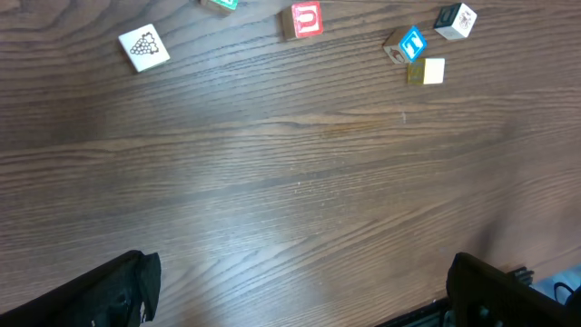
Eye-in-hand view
If the camera pans steadily, which direction, left or right, makes the yellow cube at (424, 69) drop out of view soonest?
=> left
Compared with panning right, does panning the camera left carry less or more chance of the yellow cube at (424, 69) blocking the middle of the view?
=> less
